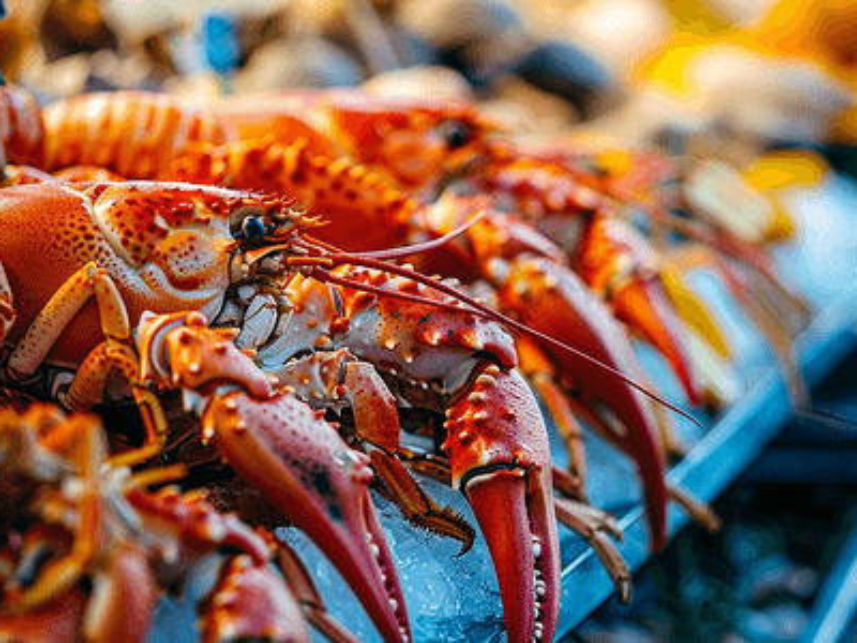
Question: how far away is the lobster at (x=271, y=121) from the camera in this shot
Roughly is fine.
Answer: around 566 millimetres

